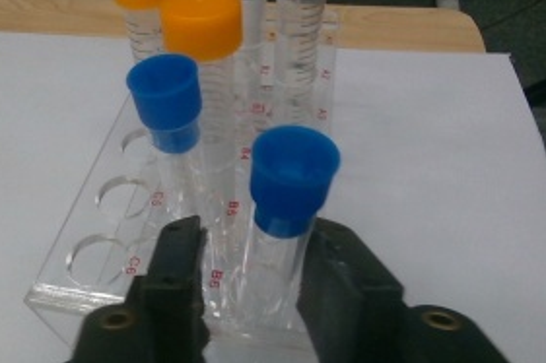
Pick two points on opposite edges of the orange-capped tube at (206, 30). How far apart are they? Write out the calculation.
True span ≈ 2.0 cm
Edges: (162, 30), (241, 30)
Span in pixels = 241 − 162 = 79 px
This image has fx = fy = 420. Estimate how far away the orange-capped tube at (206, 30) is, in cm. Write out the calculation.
Depth = focal length × true span ÷ span in pixels = 420 × 2.0 ÷ 79 = 10.6 cm
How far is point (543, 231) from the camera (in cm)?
19.8
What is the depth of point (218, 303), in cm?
9.1
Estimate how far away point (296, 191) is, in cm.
7.1
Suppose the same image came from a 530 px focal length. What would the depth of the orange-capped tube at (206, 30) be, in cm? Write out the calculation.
Depth = focal length × true span ÷ span in pixels = 530 × 2.0 ÷ 79 = 13.4 cm
